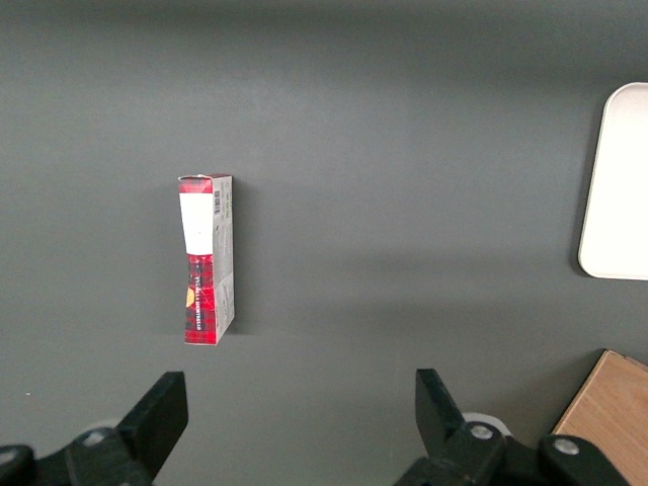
Q: distance between pixel column 528, row 62 and pixel column 363, row 116, in mm? No need to be exact.
=> 219 mm
Q: distance between pixel column 167, row 145 and pixel column 563, row 342, in mm? No need to be exact.
=> 623 mm
Q: distance between pixel column 481, row 267 and pixel column 149, row 259, in mm? No need to be exact.
=> 464 mm
Find the distance between pixel column 309, row 83 and the camera. Answer in mm. No need to be exact.
=> 500 mm
